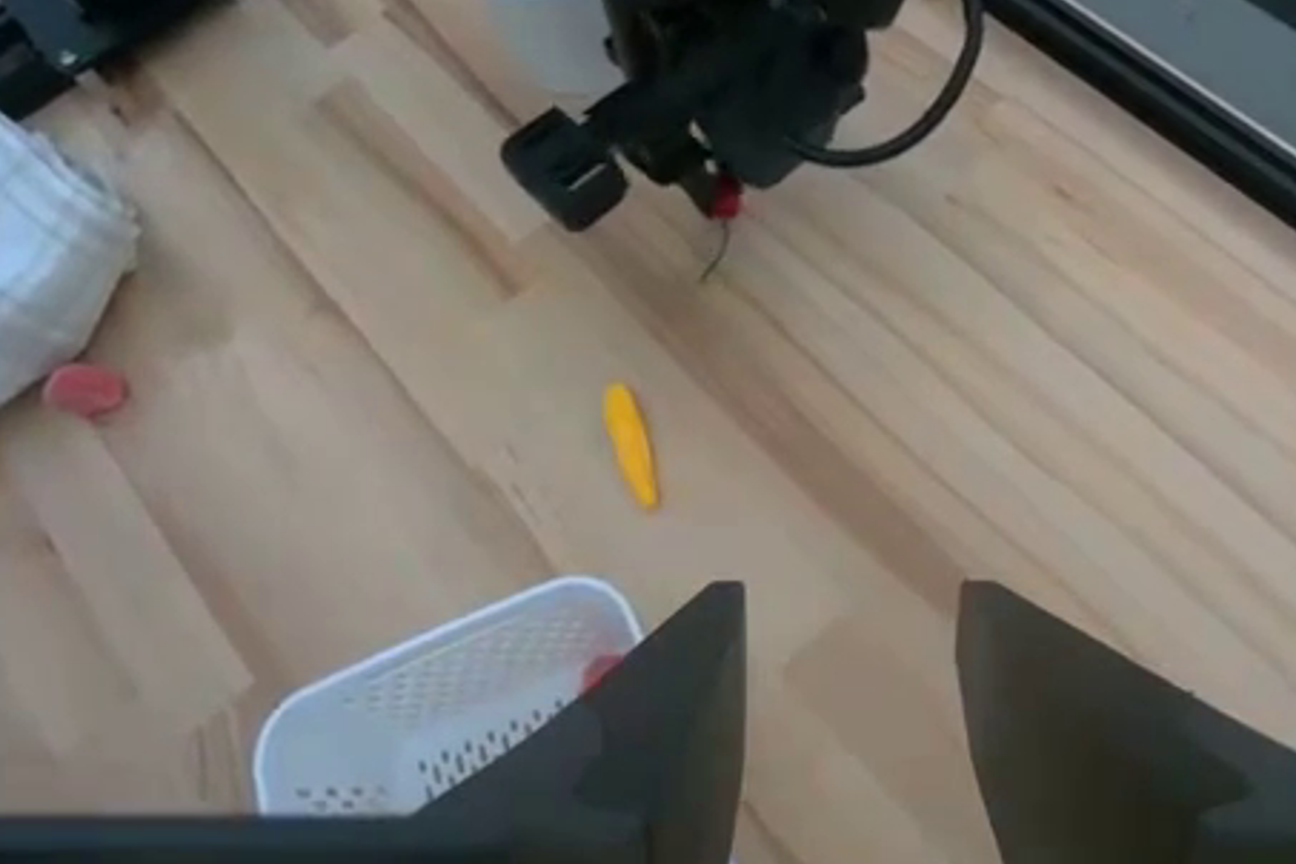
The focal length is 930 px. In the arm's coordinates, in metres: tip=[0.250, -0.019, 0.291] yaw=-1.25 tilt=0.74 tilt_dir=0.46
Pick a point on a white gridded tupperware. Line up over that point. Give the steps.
White gridded tupperware: at (404, 719)
Going straight down, the gripper lands at: (893, 760)
Offset right in the image: about -0.208 m
Offset up in the image: about 0.015 m
Image right, in the arm's axes = (cos(yaw), sin(yaw)) = (cos(-1.25), sin(-1.25)) = (0.315, -0.949)
Image up, in the arm's axes = (-sin(yaw), cos(yaw)) = (0.949, 0.315)
Move = offset right * image right + offset up * image up = -0.208 * (0.315, -0.949) + 0.015 * (0.949, 0.315) = (-0.051, 0.202) m
New position = tip + move = (0.250, -0.019) + (-0.051, 0.202) = (0.199, 0.183) m
Length of the move = sqrt((-0.051)^2 + 0.202^2) = 0.208 m
Lined up before moving (within 0.02 m)? 0.208 >= 0.02, so no
